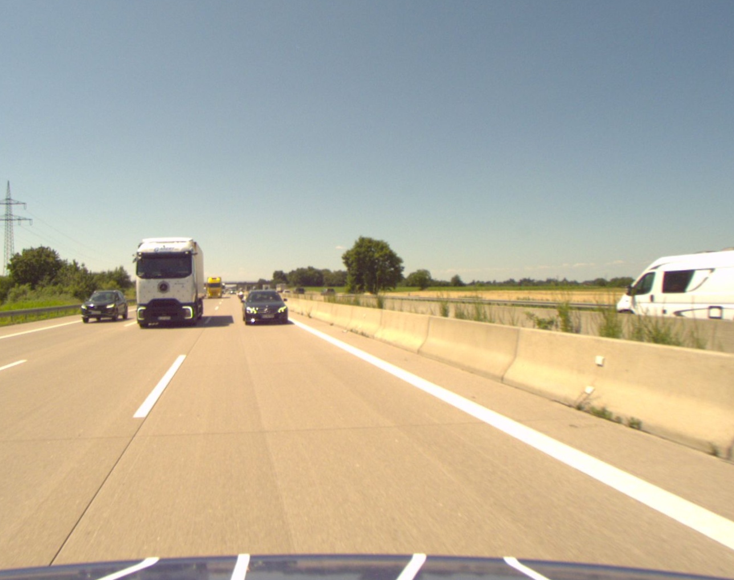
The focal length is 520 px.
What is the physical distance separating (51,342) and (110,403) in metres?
11.1

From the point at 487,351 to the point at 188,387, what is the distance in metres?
4.96

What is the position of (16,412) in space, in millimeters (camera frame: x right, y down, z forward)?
(-4875, 1718, 6263)

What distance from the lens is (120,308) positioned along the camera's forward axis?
85.7 feet

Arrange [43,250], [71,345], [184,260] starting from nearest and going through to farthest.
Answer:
[71,345] < [184,260] < [43,250]

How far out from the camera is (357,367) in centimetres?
1065

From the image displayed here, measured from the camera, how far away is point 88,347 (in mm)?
14127

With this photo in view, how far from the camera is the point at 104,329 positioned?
68.2ft

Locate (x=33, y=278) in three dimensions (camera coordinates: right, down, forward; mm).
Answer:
(-50271, -1859, 68551)

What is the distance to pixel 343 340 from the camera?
15487mm

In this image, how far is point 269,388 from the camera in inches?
328

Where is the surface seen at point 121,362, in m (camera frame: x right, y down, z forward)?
(-5.83, 1.70, 11.19)

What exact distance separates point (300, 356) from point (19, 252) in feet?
246

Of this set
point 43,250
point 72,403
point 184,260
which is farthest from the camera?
point 43,250

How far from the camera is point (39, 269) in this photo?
223 ft

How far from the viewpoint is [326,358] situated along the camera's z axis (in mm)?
11778

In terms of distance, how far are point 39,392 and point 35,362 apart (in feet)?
13.7

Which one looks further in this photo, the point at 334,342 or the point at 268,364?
the point at 334,342

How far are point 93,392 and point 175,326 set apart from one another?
47.2 feet

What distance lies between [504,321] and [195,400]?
8208 mm

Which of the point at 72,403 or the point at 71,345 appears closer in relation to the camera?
the point at 72,403

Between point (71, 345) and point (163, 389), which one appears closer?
point (163, 389)

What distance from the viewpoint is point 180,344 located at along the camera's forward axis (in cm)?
1466
